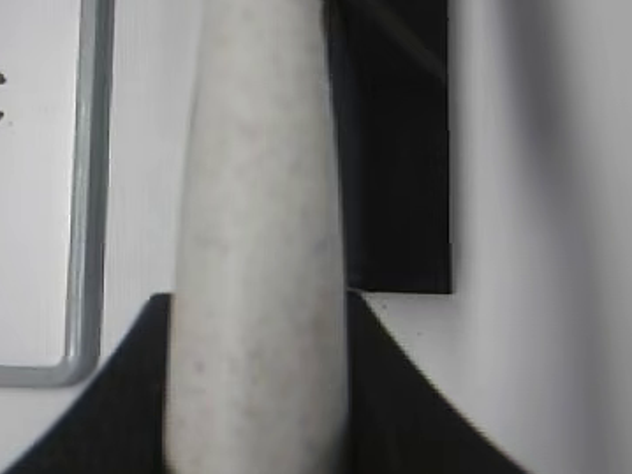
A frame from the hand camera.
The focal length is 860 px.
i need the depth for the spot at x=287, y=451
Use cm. 8.0 cm
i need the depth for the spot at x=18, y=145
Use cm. 33.1 cm
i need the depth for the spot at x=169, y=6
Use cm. 33.4 cm
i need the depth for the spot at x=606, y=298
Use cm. 30.1 cm
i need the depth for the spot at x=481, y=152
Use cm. 31.0 cm
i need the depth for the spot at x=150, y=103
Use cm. 33.2 cm
